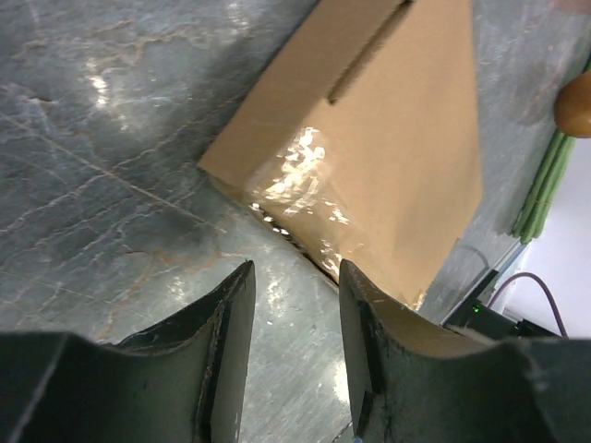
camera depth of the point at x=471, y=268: 48 centimetres
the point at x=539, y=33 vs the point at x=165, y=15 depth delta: 21 centimetres
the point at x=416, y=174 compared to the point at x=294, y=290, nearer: The point at x=416, y=174
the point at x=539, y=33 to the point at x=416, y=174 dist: 25 centimetres
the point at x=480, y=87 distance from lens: 27 centimetres
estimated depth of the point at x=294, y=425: 28 centimetres
